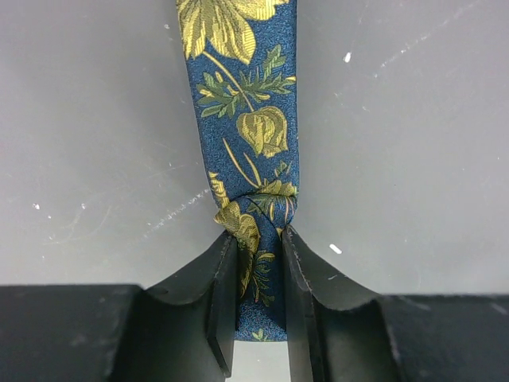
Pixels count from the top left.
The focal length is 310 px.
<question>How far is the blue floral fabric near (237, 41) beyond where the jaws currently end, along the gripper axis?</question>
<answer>1.9 cm</answer>
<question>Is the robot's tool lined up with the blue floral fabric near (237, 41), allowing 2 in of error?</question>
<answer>nope</answer>
